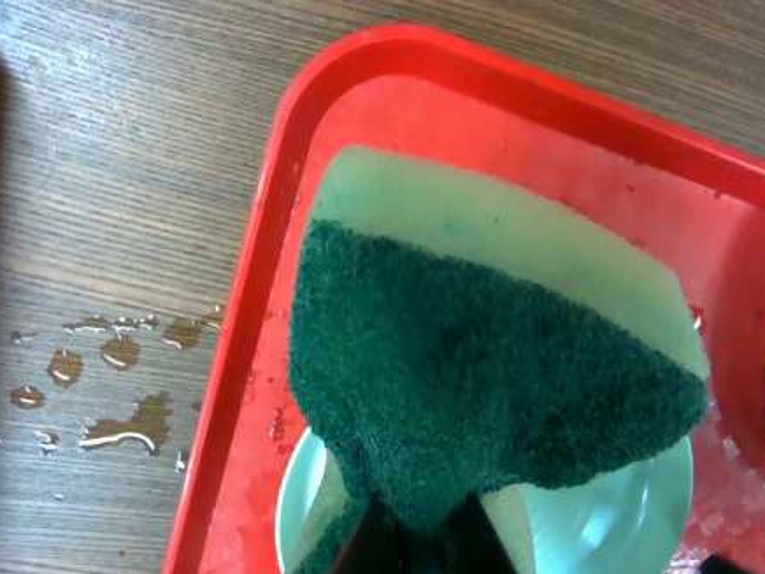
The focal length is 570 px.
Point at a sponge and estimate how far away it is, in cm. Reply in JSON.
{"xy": [499, 358], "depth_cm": 8.0}
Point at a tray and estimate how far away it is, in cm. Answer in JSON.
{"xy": [404, 88], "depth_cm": 21.1}
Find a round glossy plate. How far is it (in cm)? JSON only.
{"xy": [607, 523], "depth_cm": 26.8}
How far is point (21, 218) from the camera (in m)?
0.205
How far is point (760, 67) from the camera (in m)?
0.234
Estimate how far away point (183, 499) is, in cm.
22.8
